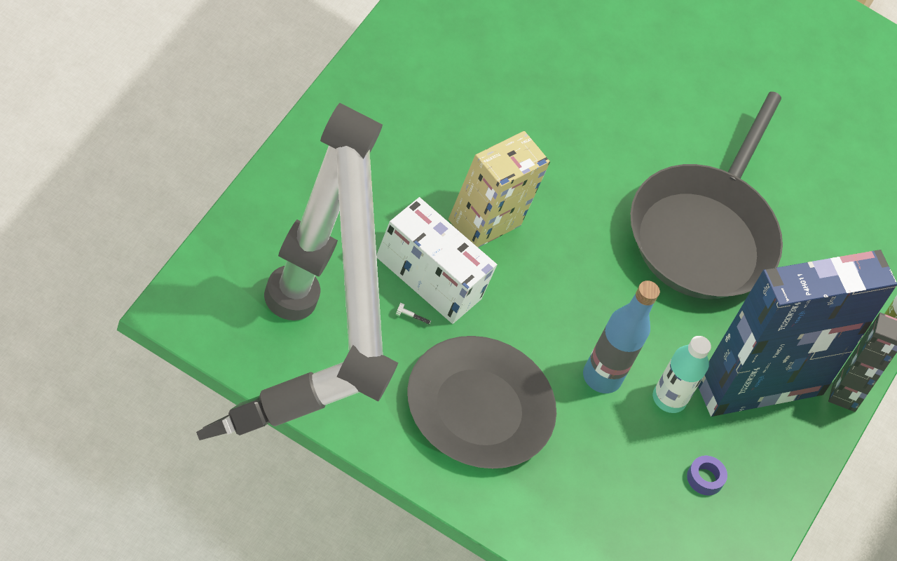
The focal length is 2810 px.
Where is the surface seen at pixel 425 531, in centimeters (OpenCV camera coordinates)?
(-4.0, 42.7, 478.5)

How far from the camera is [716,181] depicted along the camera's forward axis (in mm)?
4301

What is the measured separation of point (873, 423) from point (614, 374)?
1237 mm

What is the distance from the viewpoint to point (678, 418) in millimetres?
4077

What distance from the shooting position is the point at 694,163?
434.9cm

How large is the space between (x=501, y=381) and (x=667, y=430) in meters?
0.253

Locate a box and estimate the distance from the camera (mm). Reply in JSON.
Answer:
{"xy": [499, 189], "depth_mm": 4029}

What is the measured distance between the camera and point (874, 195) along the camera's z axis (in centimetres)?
440.0

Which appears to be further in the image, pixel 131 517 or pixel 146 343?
pixel 131 517

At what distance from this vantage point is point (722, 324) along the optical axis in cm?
419.0

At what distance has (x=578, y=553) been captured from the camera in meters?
3.912

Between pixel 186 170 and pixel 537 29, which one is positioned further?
pixel 186 170

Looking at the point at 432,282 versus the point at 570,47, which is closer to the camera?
the point at 432,282

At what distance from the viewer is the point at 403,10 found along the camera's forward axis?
4.378 m

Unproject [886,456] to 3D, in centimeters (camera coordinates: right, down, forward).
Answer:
(79.6, 31.9, 510.2)

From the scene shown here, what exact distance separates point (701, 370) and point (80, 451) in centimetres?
122.0

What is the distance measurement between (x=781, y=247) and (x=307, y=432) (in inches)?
32.00

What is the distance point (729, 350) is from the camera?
400.5 cm

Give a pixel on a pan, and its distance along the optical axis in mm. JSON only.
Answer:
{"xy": [708, 223], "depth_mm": 4285}
